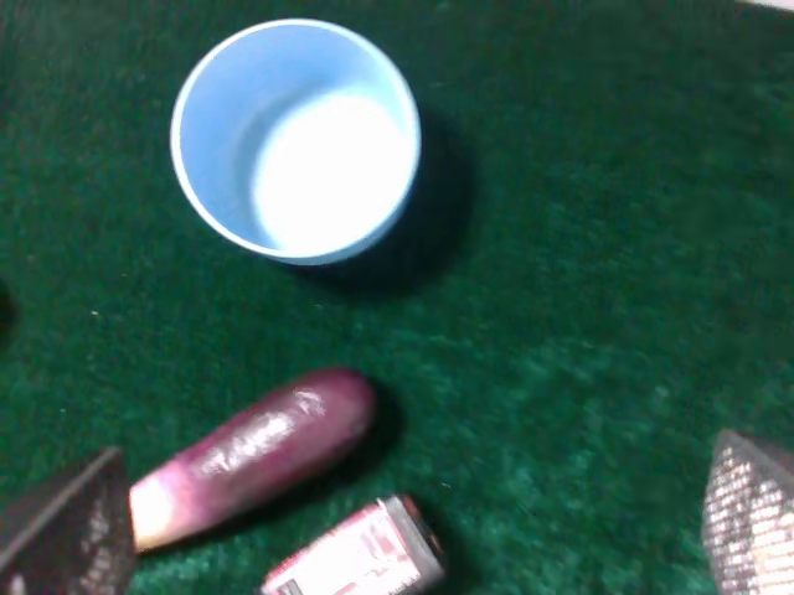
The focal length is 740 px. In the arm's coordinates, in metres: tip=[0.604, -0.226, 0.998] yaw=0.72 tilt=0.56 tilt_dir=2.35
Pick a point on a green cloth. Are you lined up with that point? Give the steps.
Green cloth: pixel (579, 312)
Going straight down, the gripper lands at: (424, 448)
Error right in the picture ≈ 0.082 m
Error up in the picture ≈ 0.069 m
Picture right, in the arm's axes = (cos(yaw), sin(yaw)) = (cos(0.72), sin(0.72)) = (0.752, 0.659)
Picture up, in the arm's axes = (-sin(yaw), cos(yaw)) = (-0.659, 0.752)
Move = error right × picture right + error up × picture up = 0.082 × (0.752, 0.659) + 0.069 × (-0.659, 0.752) = (0.016, 0.106) m
Goal = tip + move = (0.604, -0.226) + (0.016, 0.106) = (0.620, -0.120) m
Distance to move = √(0.016² + 0.106²) = 0.107 m
Lined up (within 0.02 m)? 0.107 ≥ 0.02, so no
